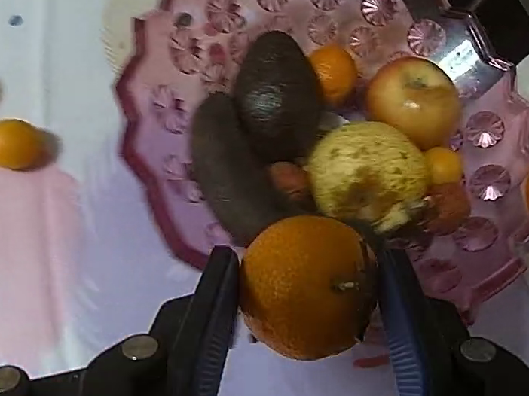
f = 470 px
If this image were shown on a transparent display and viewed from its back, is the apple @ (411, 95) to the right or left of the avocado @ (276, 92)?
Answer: Left
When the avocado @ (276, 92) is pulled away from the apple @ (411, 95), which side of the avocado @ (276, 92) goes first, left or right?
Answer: Left
